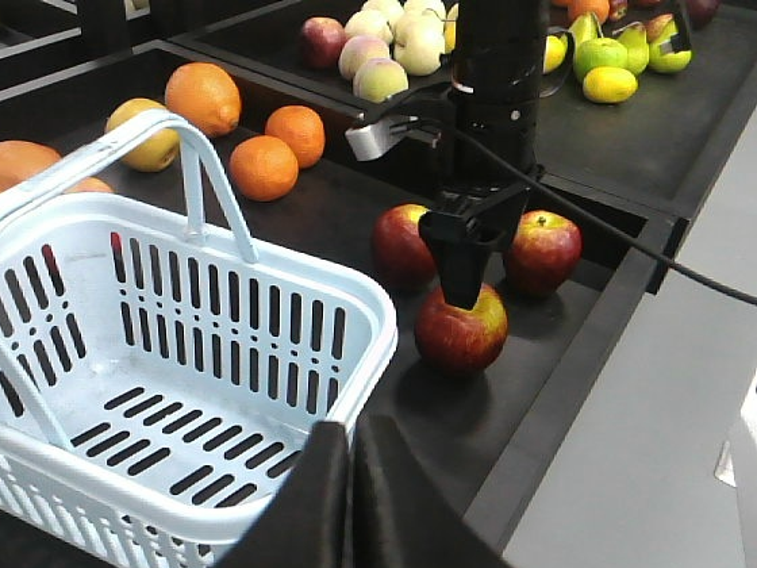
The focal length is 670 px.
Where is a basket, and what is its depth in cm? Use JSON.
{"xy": [141, 359], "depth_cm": 54.8}
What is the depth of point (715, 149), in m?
0.800
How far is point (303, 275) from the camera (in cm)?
44.1
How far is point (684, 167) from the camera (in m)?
0.882
